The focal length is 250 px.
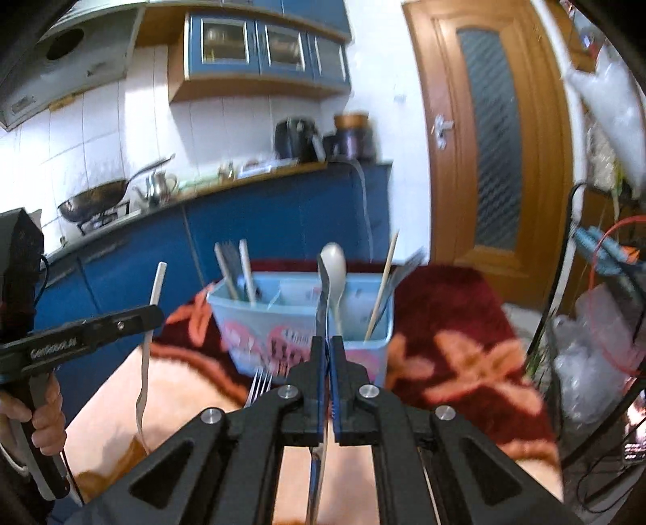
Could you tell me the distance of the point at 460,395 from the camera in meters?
0.205

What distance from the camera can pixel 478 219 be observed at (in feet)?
3.706

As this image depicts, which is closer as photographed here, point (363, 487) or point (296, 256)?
point (363, 487)

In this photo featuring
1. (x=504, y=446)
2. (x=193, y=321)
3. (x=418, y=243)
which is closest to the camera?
(x=504, y=446)

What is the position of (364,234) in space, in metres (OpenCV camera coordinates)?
(0.234, -0.264, 1.401)

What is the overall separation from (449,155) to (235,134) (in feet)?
3.846

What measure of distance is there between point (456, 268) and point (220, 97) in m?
1.403

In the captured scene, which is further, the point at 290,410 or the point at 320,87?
the point at 320,87

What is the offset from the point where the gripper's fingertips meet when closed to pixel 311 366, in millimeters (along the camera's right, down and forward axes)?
(-6, -2, -33)

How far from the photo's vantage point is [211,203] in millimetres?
725

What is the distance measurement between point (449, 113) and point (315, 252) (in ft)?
3.364

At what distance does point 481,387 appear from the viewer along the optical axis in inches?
8.14

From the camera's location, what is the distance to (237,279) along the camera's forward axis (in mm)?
288

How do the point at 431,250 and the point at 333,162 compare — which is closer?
the point at 333,162

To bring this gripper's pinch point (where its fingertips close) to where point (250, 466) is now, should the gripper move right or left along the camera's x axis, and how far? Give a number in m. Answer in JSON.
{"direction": "left", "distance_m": 0.019}

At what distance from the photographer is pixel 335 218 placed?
3.898 ft

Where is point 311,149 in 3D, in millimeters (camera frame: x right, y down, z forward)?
(-64, -683, 1160)

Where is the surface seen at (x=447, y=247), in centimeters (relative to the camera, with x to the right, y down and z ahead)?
(72.6, -19.5, 131.4)

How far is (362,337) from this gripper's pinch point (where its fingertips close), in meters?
0.147

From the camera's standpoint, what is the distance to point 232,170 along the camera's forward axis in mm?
1129

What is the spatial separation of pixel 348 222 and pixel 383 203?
37.9 cm

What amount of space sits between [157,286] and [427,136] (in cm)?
144.5

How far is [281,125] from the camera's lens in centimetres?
111.7

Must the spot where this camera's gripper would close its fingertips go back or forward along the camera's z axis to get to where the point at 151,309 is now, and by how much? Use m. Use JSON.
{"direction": "forward", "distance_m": 0.026}

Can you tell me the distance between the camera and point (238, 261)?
0.917 ft

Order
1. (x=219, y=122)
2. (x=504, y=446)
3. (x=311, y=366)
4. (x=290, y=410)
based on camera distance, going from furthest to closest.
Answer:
(x=219, y=122)
(x=504, y=446)
(x=311, y=366)
(x=290, y=410)

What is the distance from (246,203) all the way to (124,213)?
1.680ft
